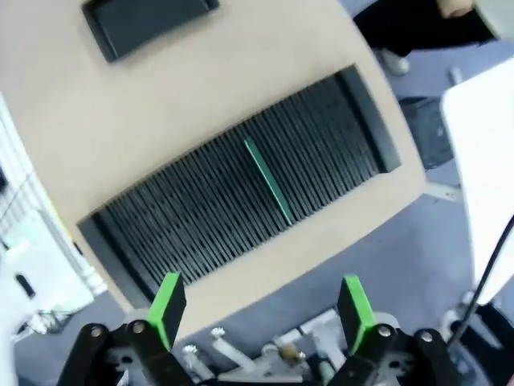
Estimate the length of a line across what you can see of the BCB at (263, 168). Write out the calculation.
Real size: about 14.2 cm
Endpoints: (247, 138), (292, 221)
Apparent size = sqrt((292 - 247)^2 + (221 - 138)^2) = 94 px
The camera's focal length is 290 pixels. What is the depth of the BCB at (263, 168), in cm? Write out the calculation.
Distance = focal length * real size / apparent size = 290 * 14.2 / 94 = 43.8 cm
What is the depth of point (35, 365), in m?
1.343
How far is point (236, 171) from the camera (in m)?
0.414
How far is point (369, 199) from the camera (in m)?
0.474
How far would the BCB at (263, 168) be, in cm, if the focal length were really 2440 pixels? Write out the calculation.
Distance = focal length * real size / apparent size = 2440 * 14.2 / 94 = 368.6 cm
